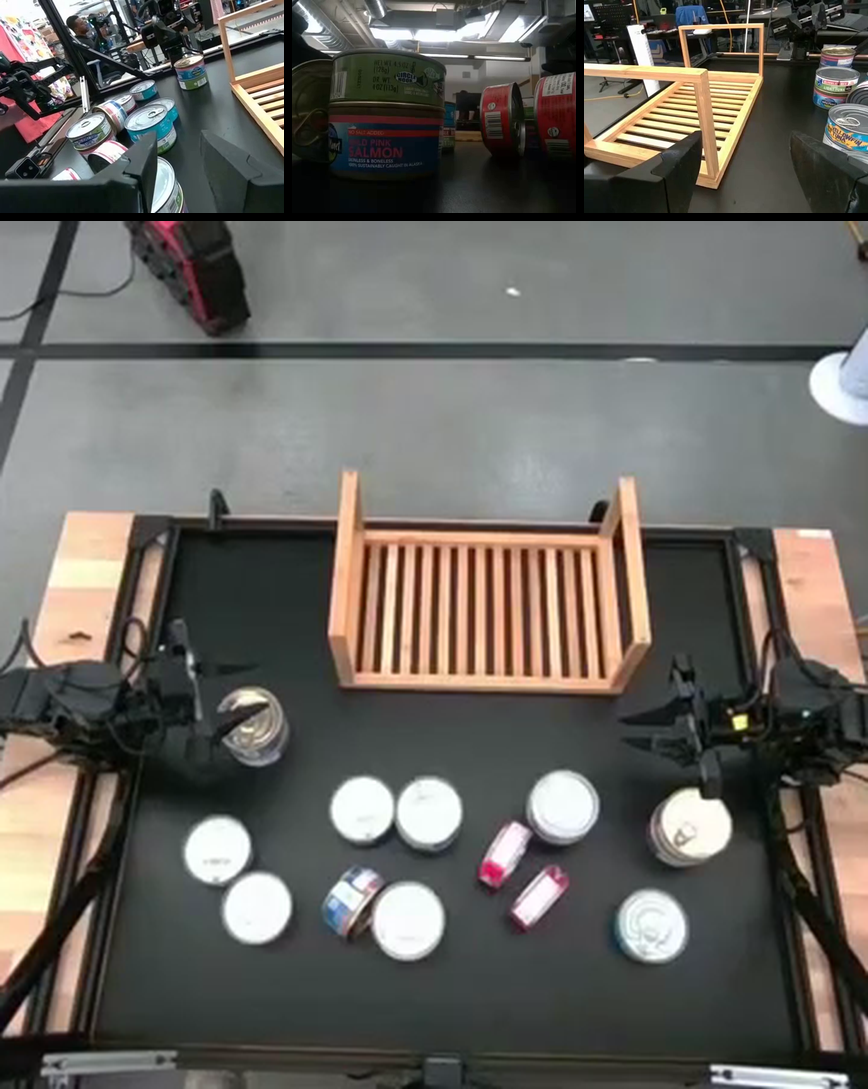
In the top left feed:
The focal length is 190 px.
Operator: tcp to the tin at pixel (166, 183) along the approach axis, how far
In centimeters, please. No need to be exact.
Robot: 6cm
